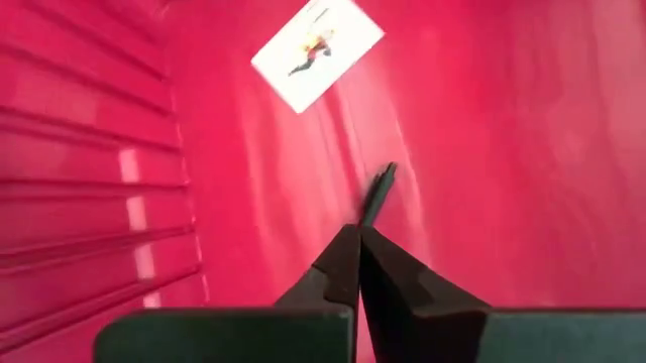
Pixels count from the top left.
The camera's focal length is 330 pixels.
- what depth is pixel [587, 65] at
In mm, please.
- 222 millimetres
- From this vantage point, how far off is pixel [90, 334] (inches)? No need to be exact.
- 6 inches
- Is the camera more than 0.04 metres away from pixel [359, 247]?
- yes
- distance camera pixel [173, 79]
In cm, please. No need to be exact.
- 28 centimetres
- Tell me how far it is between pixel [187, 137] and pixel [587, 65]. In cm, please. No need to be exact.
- 30 centimetres
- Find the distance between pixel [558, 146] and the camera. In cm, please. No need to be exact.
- 22 centimetres
